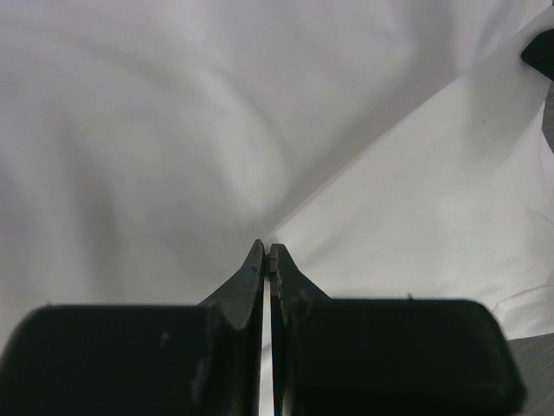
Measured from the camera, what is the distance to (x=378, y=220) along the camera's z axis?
0.194 meters

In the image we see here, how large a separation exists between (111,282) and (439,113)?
193mm

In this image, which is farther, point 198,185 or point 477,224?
point 477,224

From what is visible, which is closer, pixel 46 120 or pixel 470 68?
pixel 46 120

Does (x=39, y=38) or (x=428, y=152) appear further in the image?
(x=428, y=152)

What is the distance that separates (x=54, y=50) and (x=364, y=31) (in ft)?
0.467

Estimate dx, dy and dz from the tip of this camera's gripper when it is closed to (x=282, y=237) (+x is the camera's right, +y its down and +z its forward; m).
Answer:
(0.006, -0.004, 0.024)

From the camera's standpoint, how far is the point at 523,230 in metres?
0.223

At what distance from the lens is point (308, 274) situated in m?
0.182

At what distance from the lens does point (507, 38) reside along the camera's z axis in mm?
217

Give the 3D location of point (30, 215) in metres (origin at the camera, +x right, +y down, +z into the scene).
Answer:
(-0.094, 0.002, 0.127)

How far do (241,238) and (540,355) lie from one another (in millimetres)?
298

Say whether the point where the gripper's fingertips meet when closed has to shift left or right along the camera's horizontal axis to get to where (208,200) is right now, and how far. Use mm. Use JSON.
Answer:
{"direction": "left", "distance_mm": 28}

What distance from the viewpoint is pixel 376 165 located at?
0.190 meters

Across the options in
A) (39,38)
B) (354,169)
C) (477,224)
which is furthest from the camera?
(477,224)

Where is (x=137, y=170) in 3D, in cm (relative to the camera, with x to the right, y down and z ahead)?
(-5.8, -1.6, 14.1)

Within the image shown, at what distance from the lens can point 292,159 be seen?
169 mm

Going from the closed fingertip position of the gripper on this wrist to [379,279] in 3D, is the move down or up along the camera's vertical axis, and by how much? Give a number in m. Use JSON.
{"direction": "down", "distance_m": 0.023}

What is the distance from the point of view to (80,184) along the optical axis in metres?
0.133

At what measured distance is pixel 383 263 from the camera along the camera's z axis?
199 millimetres

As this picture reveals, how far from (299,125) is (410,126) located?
71 mm

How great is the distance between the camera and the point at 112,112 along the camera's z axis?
134mm

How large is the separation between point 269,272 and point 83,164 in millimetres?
86

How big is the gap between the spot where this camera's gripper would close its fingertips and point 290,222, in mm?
29

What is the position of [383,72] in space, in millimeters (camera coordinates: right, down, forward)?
(57, -75, 185)

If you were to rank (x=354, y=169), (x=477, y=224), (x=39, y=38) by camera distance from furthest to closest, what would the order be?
(x=477, y=224) → (x=354, y=169) → (x=39, y=38)

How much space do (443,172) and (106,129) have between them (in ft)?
0.596
